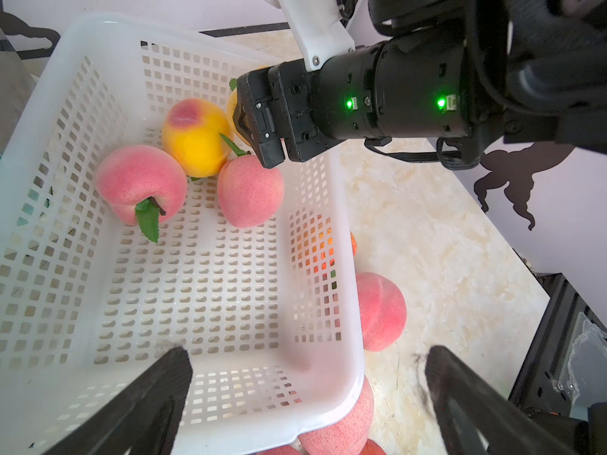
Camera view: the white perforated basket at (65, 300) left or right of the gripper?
Should be left.
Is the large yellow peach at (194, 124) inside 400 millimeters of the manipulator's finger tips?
yes
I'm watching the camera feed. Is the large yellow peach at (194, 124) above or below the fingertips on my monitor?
The large yellow peach at (194, 124) appears above the fingertips in the image.
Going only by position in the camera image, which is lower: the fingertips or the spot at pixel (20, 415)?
The spot at pixel (20, 415) is lower in the camera image.
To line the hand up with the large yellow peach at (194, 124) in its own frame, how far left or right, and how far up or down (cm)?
To center the large yellow peach at (194, 124) on the tool axis, the gripper moves 11.5 centimeters left and 5.0 centimeters up.
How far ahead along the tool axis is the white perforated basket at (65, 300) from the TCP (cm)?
Around 9.5 centimeters forward.
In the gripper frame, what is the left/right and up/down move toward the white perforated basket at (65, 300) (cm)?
It's 19.6 centimeters left and 6.3 centimeters down in the gripper's frame.
